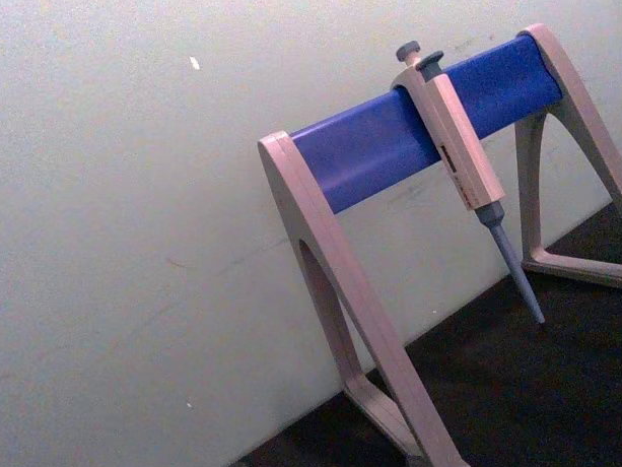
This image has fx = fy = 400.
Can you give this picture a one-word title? Pipette
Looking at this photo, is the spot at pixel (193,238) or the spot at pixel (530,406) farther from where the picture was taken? The spot at pixel (193,238).
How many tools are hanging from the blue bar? Just one tool is hanging from it.
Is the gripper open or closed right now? I can't tell, because no part of the gripper is visible in the photo.
